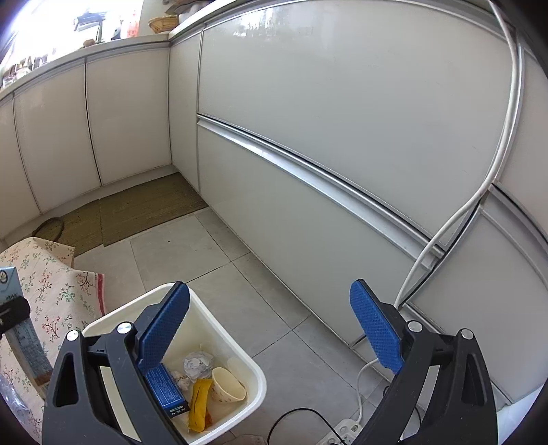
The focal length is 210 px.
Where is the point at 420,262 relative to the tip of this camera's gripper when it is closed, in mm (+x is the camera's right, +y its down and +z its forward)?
(185, 8, 80)

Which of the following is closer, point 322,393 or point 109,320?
point 109,320

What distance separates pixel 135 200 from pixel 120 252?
336mm

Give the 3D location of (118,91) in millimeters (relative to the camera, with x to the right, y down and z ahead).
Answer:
(-656, -586, 592)

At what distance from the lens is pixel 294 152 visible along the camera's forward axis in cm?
34.5

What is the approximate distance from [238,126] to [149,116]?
65.7cm

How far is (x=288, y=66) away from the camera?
278mm

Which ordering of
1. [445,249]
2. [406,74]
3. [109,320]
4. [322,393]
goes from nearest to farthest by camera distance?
[406,74] < [445,249] < [109,320] < [322,393]

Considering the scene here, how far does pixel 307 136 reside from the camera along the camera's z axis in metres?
0.314

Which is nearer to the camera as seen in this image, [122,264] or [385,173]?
[385,173]

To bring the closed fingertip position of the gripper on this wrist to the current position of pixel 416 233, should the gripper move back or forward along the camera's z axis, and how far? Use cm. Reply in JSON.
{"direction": "forward", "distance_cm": 9.3}

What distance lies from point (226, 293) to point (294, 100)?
0.522 metres

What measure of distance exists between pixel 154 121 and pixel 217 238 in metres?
0.651

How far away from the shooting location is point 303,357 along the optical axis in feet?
1.505

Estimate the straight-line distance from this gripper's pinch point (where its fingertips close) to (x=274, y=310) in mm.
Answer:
477

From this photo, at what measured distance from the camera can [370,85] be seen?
0.654 feet

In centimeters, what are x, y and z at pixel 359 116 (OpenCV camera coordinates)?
(11.8, -14.5, 23.2)

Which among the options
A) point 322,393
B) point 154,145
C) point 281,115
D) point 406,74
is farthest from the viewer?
point 154,145

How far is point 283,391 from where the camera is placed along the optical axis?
1.266 ft

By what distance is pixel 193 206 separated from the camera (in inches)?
34.68

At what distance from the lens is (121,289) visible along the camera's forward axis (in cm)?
52.4

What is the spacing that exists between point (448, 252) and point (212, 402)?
0.514 m

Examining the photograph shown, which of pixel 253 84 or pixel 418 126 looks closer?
pixel 418 126

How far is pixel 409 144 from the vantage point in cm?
19.5

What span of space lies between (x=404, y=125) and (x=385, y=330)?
23.0cm

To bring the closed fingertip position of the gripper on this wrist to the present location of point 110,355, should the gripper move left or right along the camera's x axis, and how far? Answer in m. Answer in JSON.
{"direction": "left", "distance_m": 0.055}

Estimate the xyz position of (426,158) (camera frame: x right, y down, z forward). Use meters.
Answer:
(0.181, -0.078, 0.184)
